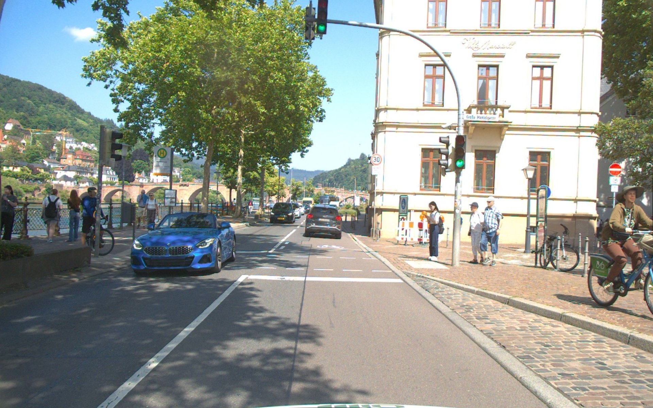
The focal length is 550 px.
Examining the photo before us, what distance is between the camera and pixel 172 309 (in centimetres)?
800

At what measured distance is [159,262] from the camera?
11.6 metres

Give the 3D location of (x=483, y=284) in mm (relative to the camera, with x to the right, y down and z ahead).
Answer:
(2781, 1464, 10082)

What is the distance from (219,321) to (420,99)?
23.0 metres

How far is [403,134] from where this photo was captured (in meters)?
28.4

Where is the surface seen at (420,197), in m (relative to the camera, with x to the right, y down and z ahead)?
(4.57, -0.16, 28.24)

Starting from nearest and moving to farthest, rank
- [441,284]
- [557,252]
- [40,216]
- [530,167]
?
[441,284] → [557,252] → [40,216] → [530,167]

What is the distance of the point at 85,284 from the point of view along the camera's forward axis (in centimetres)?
1061

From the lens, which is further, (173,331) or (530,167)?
(530,167)

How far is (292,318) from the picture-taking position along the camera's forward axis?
745 cm

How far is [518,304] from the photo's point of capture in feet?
27.2

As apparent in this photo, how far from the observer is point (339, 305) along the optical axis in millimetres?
8570

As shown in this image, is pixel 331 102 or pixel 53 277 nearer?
pixel 53 277

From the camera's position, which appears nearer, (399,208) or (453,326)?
(453,326)

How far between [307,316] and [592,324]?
364 cm

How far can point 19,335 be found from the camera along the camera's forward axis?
646 centimetres

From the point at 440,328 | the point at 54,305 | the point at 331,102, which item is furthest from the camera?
the point at 331,102

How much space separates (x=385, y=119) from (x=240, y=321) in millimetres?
22343

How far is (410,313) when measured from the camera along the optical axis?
785cm

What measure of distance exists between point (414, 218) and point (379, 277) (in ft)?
54.2

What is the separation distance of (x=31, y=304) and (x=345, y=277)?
590 cm

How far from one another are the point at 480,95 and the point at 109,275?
21473 millimetres

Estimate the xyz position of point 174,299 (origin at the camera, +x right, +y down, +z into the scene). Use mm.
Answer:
(-2534, 1519, 8878)
